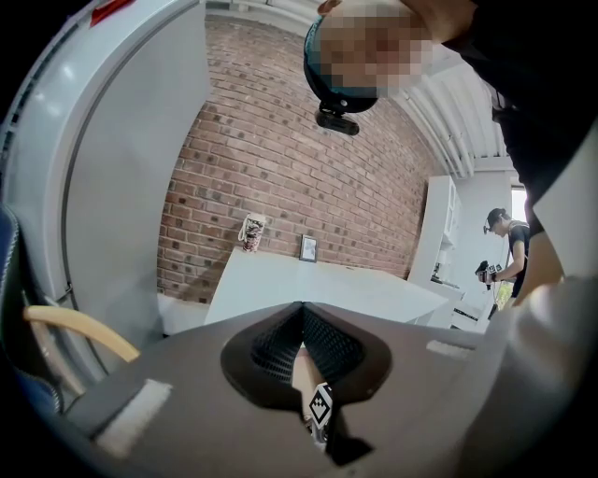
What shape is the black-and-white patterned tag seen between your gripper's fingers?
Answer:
Roughly a diamond
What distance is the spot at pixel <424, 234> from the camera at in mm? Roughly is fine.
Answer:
1208 millimeters
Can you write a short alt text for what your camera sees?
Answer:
A fisheye view past a dark gripper shows a white surface against a wall, with a person wearing a head-mounted camera leaning in and another person in the background.
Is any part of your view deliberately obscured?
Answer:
Yes, the nearer person's face is pixelated.
